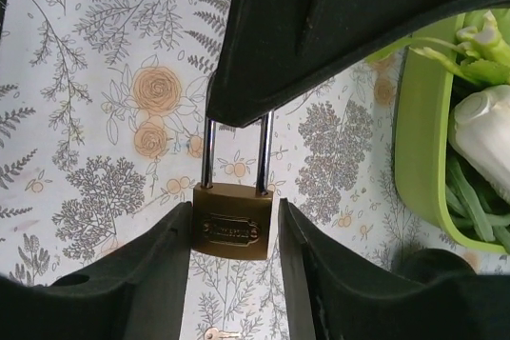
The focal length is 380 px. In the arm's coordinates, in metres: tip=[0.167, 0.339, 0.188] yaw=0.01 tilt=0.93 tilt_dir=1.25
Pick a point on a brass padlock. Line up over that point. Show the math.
Brass padlock: at (231, 213)
Spot straight below the gripper: (235, 209)
Offset right in the picture ≈ -0.006 m
Offset up in the picture ≈ 0.000 m
Picture right, in the arm's axes = (cos(yaw), sin(yaw)) = (cos(0.01), sin(0.01)) = (1.000, 0.010)
Picture up, in the arm's axes = (-sin(yaw), cos(yaw)) = (-0.010, 1.000)
Move = offset right × picture right + offset up × picture up = -0.006 × (1.000, 0.010) + 0.000 × (-0.010, 1.000) = (-0.006, 0.000) m
Goal = tip + move = (0.167, 0.339) + (-0.006, 0.000) = (0.161, 0.339) m
Length of the move = √((-0.006)² + 0.000²) = 0.006 m
Already lined up (within 0.02 m)? 0.006 < 0.02, so yes
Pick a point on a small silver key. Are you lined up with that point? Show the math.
Small silver key: at (212, 335)
Spot straight below the gripper: (235, 209)
Offset right in the picture ≈ 0.052 m (as if seen from straight overhead; perspective puts the point's pixel left of the landing spot)
Offset up in the picture ≈ -0.139 m
Picture right, in the arm's axes = (cos(yaw), sin(yaw)) = (cos(0.01), sin(0.01)) = (1.000, 0.010)
Picture up, in the arm's axes = (-sin(yaw), cos(yaw)) = (-0.010, 1.000)
Move = offset right × picture right + offset up × picture up = 0.052 × (1.000, 0.010) + (-0.139) × (-0.010, 1.000) = (0.053, -0.138) m
Goal = tip + move = (0.167, 0.339) + (0.053, -0.138) = (0.220, 0.201) m
Length of the move = √(0.053² + (-0.138)²) = 0.148 m
Lined up (within 0.02 m)? 0.148 ≥ 0.02, so no
